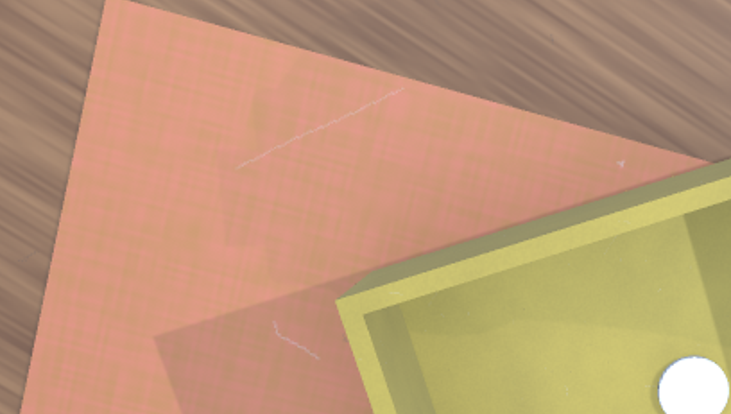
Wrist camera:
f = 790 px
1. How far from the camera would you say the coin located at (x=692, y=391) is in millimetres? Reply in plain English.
It's roughly 218 mm from the lens.
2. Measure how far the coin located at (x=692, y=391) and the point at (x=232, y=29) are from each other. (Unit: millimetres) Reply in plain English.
169 mm
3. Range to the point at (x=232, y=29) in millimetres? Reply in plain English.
Around 241 mm.
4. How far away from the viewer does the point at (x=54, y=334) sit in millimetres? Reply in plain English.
254 mm, roughly.
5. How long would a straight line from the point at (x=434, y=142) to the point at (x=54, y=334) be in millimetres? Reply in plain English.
~126 mm
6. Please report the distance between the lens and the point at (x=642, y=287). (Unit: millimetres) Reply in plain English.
221 mm, roughly.
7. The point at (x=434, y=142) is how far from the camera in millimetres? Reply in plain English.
Estimated at 233 mm.
